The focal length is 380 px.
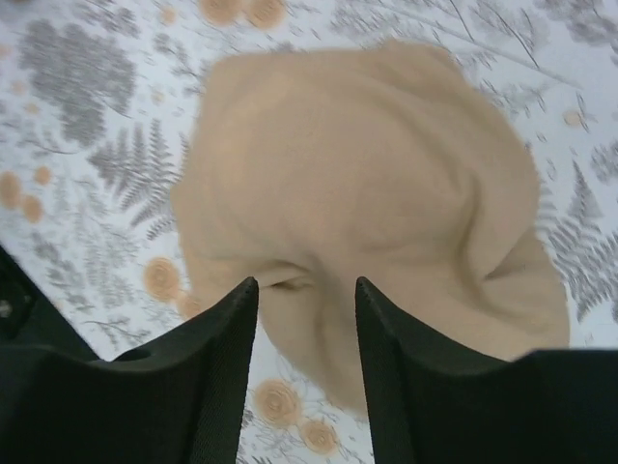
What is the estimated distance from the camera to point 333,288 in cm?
22.9

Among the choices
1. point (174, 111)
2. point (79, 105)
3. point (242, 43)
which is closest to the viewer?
point (242, 43)

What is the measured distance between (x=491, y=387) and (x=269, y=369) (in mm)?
282

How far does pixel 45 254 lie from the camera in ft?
1.263

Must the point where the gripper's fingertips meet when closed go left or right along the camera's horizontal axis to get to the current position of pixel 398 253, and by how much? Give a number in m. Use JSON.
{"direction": "right", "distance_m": 0.052}

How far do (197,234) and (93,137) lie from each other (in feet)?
0.575

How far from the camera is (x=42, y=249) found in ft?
1.266

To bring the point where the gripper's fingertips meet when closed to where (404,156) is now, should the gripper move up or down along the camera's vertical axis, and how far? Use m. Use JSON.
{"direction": "up", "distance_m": 0.064}

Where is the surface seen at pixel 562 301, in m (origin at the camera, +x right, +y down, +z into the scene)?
(0.153, 0.039, 0.227)

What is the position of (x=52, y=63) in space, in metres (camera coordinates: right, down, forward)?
(-0.248, -0.167, 0.362)

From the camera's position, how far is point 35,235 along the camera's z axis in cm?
38.8

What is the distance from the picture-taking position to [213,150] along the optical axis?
247 millimetres

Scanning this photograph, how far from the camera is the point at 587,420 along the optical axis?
0.031 metres

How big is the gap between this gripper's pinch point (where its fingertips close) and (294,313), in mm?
99

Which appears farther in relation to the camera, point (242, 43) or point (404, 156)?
point (242, 43)

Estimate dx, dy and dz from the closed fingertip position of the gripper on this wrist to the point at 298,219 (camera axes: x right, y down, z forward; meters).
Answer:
(-0.005, -0.029, 0.074)

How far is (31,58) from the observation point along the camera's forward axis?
0.371 m

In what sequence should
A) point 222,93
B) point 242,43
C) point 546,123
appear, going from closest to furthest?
point 546,123, point 222,93, point 242,43

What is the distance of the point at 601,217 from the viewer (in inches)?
8.77

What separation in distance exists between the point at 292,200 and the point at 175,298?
17.1cm

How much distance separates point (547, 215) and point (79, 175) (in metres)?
0.392

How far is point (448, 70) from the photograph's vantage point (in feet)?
0.742

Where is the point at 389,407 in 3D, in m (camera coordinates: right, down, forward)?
(0.019, 0.039, 0.087)

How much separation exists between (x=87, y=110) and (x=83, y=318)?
0.659 feet

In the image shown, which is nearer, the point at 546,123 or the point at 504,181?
the point at 504,181

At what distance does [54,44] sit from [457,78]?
1.213 ft
